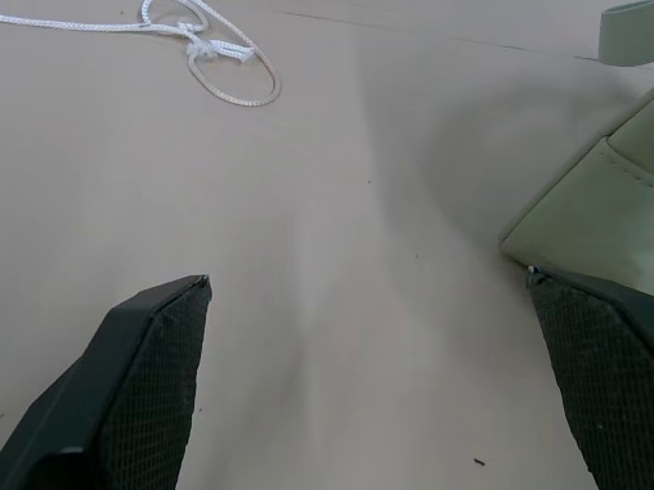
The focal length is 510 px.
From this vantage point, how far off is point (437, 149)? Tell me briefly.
I'd say 25.8 cm.
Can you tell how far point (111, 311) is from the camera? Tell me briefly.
About 7.6 cm.
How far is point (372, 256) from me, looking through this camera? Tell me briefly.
Depth: 20.2 cm.
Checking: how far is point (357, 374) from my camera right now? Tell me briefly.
About 16.6 cm from the camera.
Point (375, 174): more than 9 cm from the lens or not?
yes
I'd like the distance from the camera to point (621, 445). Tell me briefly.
Around 7.0 cm.
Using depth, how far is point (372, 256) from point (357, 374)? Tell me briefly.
About 5.3 cm.
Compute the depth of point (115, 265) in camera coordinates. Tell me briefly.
It's 16.4 cm away.
